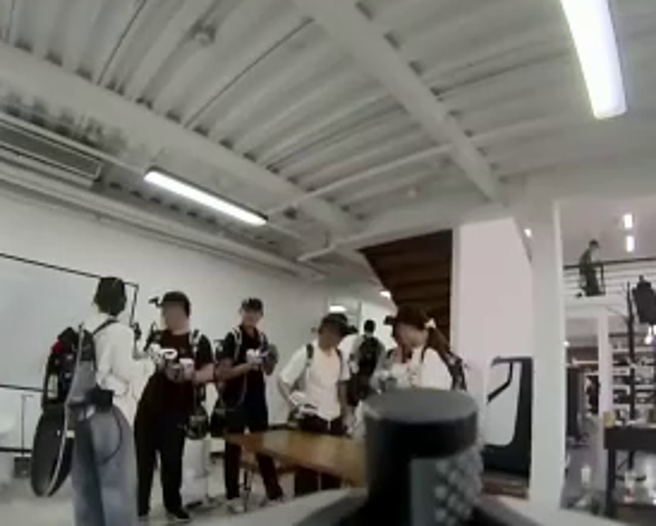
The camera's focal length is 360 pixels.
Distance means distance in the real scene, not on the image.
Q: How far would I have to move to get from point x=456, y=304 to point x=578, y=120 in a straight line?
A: about 1.92 m
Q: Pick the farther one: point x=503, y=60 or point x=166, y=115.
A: point x=166, y=115
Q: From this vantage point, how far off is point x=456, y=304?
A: about 3.22 m
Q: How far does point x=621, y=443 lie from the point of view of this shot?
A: about 1.52 m
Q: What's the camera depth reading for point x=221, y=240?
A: about 4.31 m
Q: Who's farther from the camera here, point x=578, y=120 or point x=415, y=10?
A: point x=578, y=120
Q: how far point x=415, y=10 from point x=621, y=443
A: about 2.74 m
